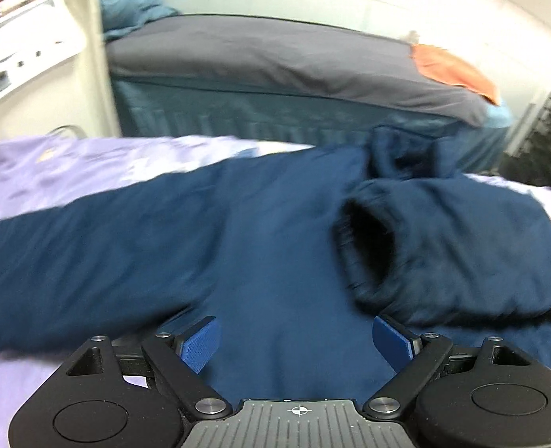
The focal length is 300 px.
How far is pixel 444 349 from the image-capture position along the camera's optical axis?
8.0 centimetres

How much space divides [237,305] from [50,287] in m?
0.173

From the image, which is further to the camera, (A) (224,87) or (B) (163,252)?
(A) (224,87)

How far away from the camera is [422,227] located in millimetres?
247

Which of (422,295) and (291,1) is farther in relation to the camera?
(291,1)

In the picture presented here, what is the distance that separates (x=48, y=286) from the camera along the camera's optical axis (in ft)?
0.686

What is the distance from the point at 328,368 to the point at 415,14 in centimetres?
138.3

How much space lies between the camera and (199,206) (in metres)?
0.271

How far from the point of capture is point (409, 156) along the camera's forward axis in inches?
14.98

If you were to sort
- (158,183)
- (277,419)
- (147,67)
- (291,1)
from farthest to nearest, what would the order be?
(291,1)
(147,67)
(158,183)
(277,419)

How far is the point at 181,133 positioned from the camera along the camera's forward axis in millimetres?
959

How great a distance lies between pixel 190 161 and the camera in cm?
39.3

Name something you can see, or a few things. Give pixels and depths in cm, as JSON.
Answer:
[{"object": "lilac bedsheet", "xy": [48, 165], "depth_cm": 37.4}]

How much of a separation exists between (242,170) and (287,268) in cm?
11.7

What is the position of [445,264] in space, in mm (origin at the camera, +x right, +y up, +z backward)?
(154, -35, -239)

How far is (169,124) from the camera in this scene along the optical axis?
945 millimetres

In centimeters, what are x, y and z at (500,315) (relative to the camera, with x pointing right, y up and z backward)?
(22.0, -8.6, -22.4)

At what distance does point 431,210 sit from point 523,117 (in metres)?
1.497
